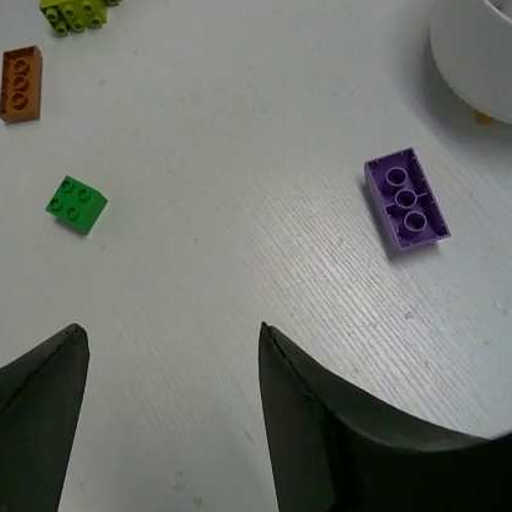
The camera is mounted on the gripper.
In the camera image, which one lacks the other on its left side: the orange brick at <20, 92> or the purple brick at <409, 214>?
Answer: The orange brick.
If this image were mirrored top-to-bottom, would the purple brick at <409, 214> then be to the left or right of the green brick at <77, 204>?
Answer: Right.
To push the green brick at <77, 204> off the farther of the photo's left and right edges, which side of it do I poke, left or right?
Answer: Left.
